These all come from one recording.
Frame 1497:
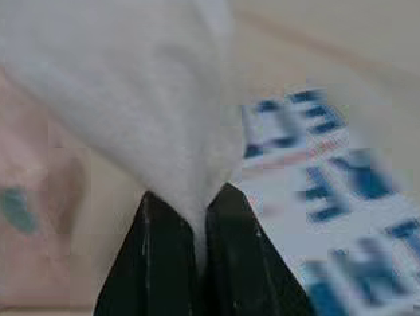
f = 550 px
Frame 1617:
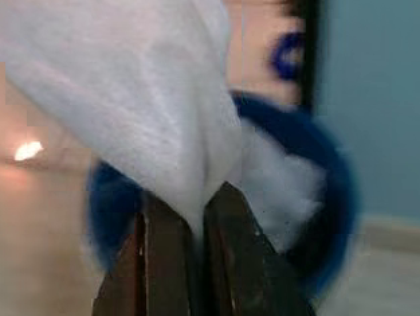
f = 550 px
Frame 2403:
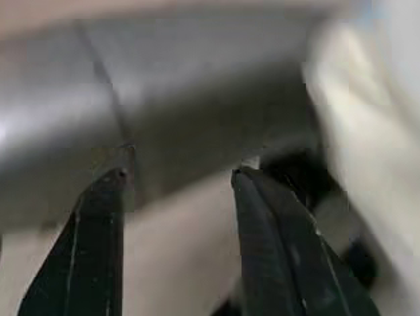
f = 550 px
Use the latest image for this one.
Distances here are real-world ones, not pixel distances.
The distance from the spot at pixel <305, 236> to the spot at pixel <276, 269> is 0.8 centimetres.
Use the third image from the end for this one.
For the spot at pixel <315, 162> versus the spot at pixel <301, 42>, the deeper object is the spot at pixel <301, 42>.
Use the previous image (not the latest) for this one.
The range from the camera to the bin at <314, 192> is 64.6 centimetres.
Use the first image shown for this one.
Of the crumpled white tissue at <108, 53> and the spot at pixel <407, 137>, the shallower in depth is the crumpled white tissue at <108, 53>.
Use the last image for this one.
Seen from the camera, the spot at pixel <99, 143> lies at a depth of 21.6 centimetres.
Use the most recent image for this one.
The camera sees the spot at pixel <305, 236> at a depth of 8.8 centimetres.
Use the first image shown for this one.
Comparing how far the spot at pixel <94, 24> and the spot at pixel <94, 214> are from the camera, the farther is the spot at pixel <94, 214>.
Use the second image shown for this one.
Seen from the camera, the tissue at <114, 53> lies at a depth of 9.1 centimetres.
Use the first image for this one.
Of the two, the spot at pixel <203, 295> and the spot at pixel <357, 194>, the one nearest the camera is the spot at pixel <203, 295>.
